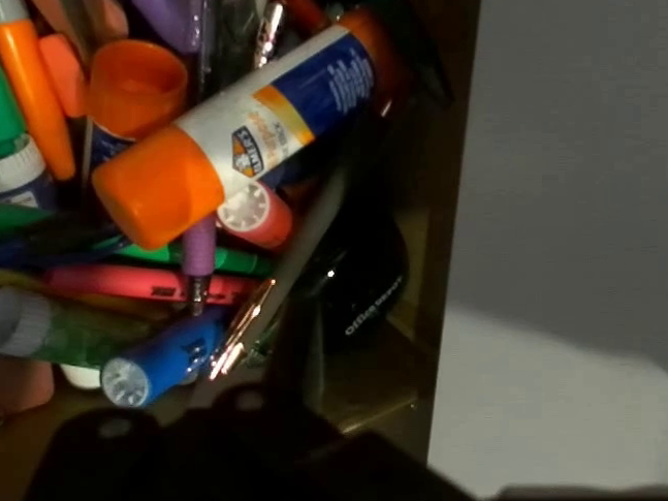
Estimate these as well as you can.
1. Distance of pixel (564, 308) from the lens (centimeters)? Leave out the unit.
18.4
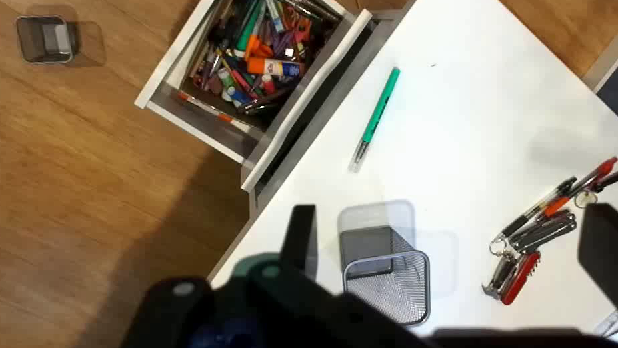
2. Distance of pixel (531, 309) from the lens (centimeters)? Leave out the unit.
70.2
